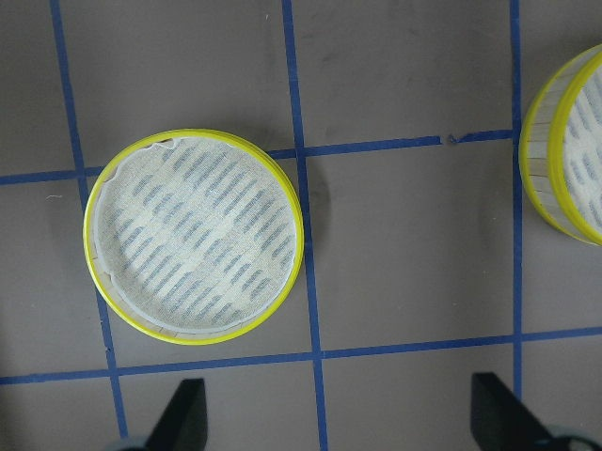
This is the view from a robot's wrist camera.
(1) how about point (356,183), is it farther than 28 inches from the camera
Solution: No.
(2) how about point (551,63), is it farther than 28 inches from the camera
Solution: No.
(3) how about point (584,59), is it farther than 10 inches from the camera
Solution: Yes.
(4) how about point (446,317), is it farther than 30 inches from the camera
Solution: No.
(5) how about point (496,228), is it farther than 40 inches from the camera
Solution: No.
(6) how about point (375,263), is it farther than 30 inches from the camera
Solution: No.
